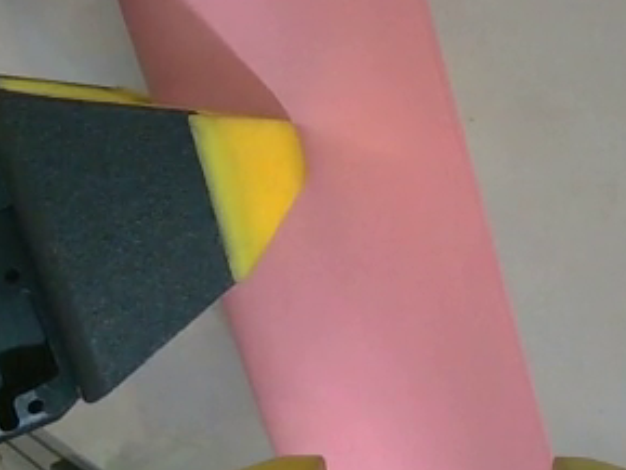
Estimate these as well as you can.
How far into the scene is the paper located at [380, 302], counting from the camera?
21.1cm.

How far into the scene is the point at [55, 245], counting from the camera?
16.2cm.

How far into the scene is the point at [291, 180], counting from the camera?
20.0cm.

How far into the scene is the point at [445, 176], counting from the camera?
17.4cm.

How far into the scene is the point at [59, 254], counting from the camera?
16.2cm.

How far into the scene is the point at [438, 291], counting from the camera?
19.0cm.

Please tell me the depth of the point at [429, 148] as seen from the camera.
17.5cm.

